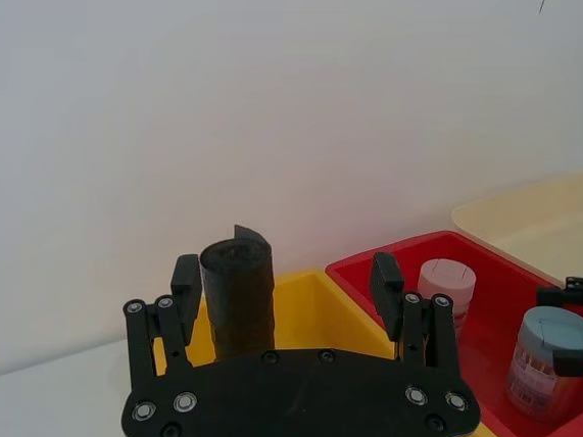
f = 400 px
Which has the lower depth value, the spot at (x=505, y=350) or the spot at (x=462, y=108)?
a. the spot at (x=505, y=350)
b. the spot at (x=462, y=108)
a. the spot at (x=505, y=350)
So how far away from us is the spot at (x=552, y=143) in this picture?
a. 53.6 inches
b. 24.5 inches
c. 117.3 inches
b. 24.5 inches
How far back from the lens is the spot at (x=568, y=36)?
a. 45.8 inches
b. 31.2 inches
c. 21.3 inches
c. 21.3 inches
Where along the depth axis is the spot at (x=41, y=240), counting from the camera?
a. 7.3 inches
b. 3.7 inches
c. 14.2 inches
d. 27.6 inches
c. 14.2 inches
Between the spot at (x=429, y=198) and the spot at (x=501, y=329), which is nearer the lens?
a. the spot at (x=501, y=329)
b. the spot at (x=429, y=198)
a. the spot at (x=501, y=329)
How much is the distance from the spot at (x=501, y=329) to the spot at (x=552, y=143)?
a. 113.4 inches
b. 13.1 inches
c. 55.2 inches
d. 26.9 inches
b. 13.1 inches
